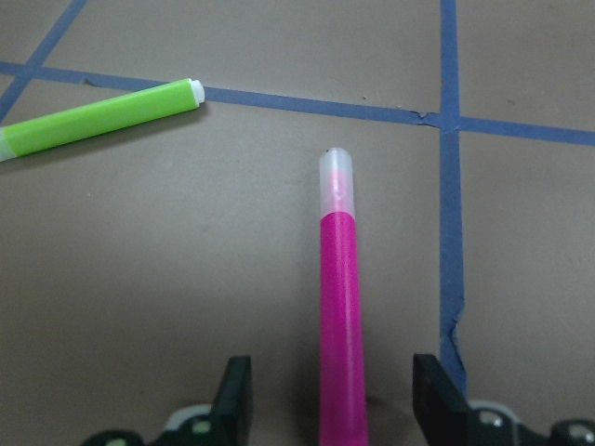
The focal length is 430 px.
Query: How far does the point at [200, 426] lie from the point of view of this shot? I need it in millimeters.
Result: 107 millimeters.
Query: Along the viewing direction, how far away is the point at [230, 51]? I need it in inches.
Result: 10.1 inches.
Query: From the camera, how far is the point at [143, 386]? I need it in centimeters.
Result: 16.1 centimeters.
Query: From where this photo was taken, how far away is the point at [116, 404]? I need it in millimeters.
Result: 158 millimeters.
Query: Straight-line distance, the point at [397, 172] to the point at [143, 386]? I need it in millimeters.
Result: 145 millimeters.
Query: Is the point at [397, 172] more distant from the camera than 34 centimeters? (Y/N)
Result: N.
